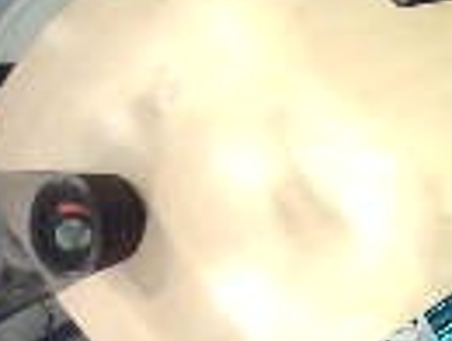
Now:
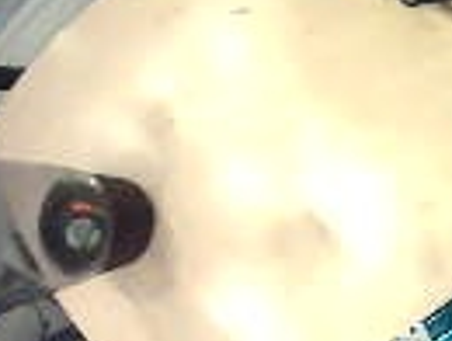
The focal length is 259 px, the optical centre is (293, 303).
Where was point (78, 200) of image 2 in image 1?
[66, 201]
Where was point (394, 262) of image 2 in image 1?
[396, 255]
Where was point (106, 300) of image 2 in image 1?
[103, 298]
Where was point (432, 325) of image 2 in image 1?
[437, 315]
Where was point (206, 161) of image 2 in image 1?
[199, 153]
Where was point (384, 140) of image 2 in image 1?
[385, 127]
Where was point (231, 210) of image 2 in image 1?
[225, 203]
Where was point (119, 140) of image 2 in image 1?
[109, 135]
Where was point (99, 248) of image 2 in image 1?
[88, 250]
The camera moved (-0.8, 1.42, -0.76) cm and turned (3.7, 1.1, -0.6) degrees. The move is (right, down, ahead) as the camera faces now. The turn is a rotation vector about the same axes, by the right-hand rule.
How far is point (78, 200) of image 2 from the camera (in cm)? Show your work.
In image 1: (66, 201)
Lens distortion: too large to triangulate
Depth by eye ≈ 17.1 cm
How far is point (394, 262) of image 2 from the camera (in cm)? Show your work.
In image 1: (396, 255)
Lens distortion: too large to triangulate
Depth by eye ≈ 32.9 cm
